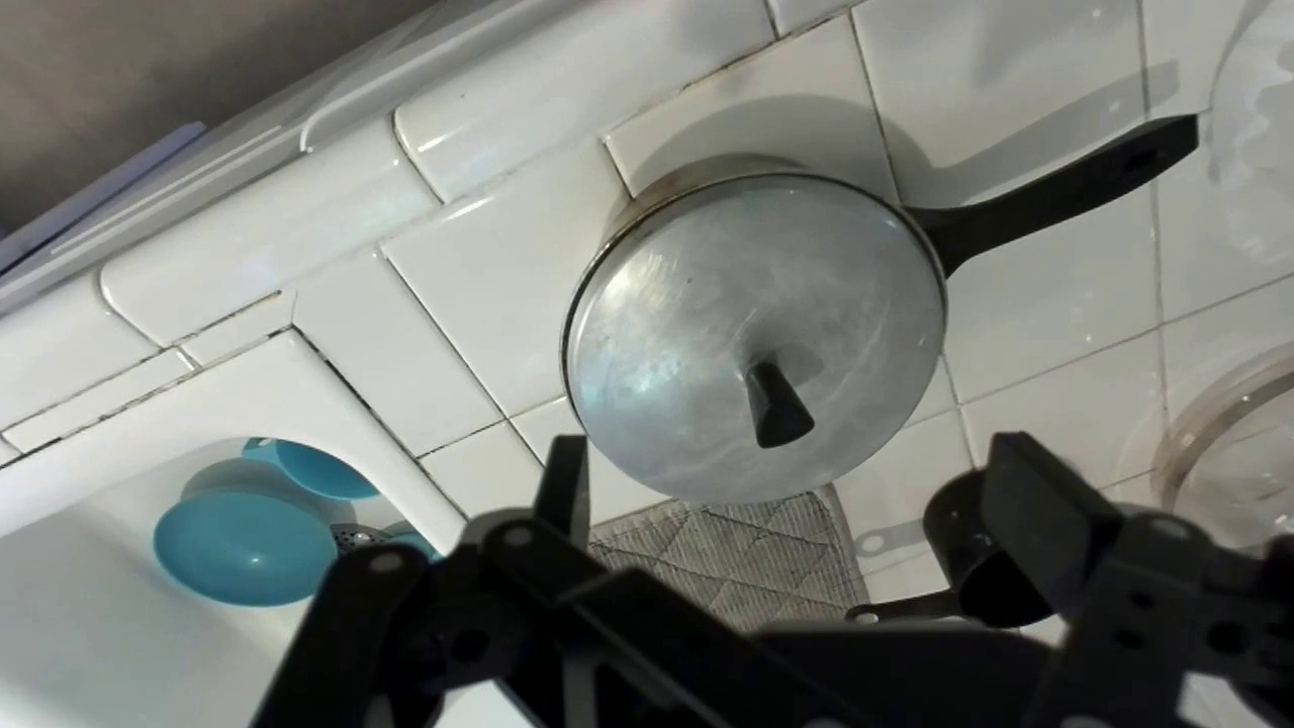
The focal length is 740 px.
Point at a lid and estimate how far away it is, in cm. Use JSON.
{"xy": [752, 340], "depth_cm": 28.9}
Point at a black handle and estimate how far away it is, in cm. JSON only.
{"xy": [783, 421], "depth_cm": 26.9}
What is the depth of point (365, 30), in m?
1.114
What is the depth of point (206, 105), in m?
1.159
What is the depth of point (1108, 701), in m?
0.073
